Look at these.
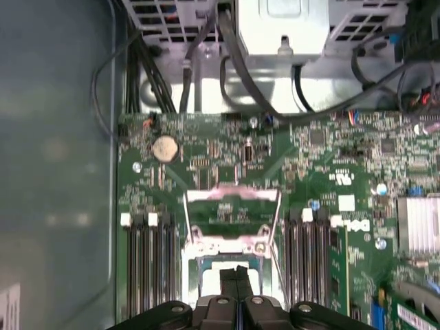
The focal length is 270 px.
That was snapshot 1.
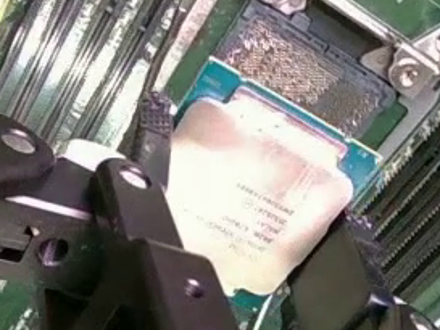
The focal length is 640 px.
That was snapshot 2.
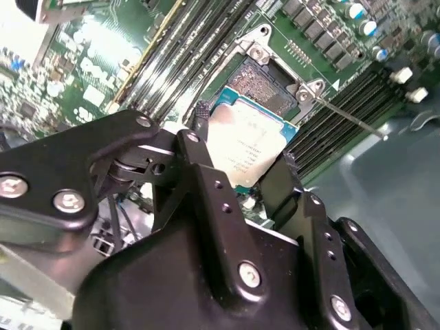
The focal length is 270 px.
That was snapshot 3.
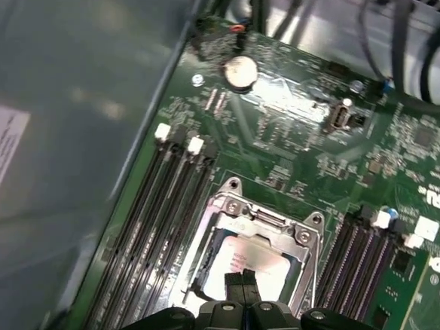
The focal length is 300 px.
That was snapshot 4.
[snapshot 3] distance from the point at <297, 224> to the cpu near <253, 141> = 2in
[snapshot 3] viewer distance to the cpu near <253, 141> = 6in
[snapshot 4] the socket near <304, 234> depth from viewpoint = 7in
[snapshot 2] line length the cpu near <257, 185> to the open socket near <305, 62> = 2in
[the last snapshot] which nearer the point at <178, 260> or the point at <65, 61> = The point at <65, 61>
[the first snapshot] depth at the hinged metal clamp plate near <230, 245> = 8in
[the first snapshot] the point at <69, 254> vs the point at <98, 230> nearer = The point at <69, 254>
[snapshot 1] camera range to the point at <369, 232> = 9in
